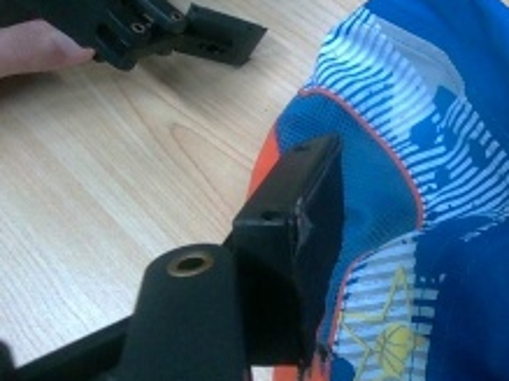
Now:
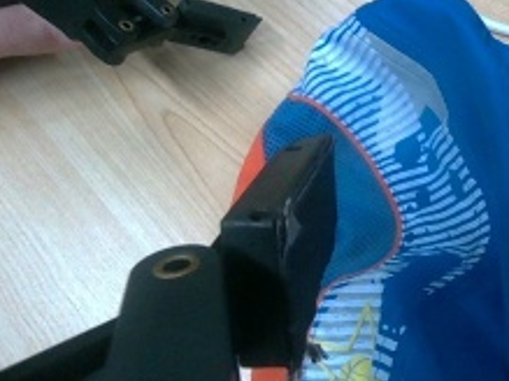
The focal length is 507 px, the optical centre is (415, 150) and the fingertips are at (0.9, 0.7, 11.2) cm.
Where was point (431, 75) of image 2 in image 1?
[443, 52]
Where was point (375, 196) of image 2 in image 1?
[393, 179]
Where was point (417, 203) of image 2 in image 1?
[436, 183]
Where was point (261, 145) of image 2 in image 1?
[274, 139]
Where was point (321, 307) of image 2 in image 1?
[350, 280]
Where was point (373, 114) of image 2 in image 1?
[385, 102]
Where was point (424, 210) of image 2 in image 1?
[444, 188]
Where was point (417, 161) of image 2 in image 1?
[433, 142]
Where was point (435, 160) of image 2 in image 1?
[453, 136]
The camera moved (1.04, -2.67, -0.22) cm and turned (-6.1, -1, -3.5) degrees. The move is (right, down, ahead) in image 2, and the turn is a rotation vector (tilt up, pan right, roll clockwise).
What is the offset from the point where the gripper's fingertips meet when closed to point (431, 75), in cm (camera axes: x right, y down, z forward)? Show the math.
Match in image 1: (443, 52)
Lens distortion: small
Without the rotation = (443, 52) rotated by (6.1, 1, 3.5) degrees = (461, -3)
Shift in y = -3 − 75 = -78 px
Pixels from centre = -3 − 150 = -153 px
Depth = (focal length × move down − pixels from centre × move ahead) ÷ shift = (507 × (-2.67) − (-153) × (-0.22)) ÷ (-78) = (-1353.69 − 33.66) ÷ (-78) = -1387.35 ÷ (-78) = 17.8 cm
Right of the camera = (x − centre x) × depth ÷ focal length = (431 − 415) × 17.8 ÷ 507 = 0.6 cm
Down from the camera = (y − centre y) × depth ÷ focal length = (75 − 150) × 17.8 ÷ 507 = -2.6 cm
From the fingertips = (right, down, depth) − fingertips = (0.6, -2.6, 17.8) − (0.9, 0.7, 11.2) = (-0.3, -3.3, 6.6) cm
Between the fingers? no
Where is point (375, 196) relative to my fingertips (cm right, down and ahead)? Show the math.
Match in image 1: (393, 179)
Lens distortion: small
Without the rotation = (393, 179) rotated by (6.1, 1, 3.5) degrees = (402, 124)
Shift in y = 124 − 196 = -72 px
Pixels from centre = 124 − 150 = -26 px
Depth = (focal length × move down − pixels from centre × move ahead) ÷ shift = (507 × (-2.67) − (-26) × (-0.22)) ÷ (-72) = (-1353.69 − 5.72) ÷ (-72) = -1359.41 ÷ (-72) = 18.9 cm
Right of the camera = (x − centre x) × depth ÷ focal length = (375 − 415) × 18.9 ÷ 507 = -1.5 cm
Down from the camera = (y − centre y) × depth ÷ focal length = (196 − 150) × 18.9 ÷ 507 = 1.7 cm
From the fingertips = (right, down, depth) − fingertips = (-1.5, 1.7, 18.9) − (0.9, 0.7, 11.2) = (-2.4, 1.0, 7.7) cm
Between the fingers? no
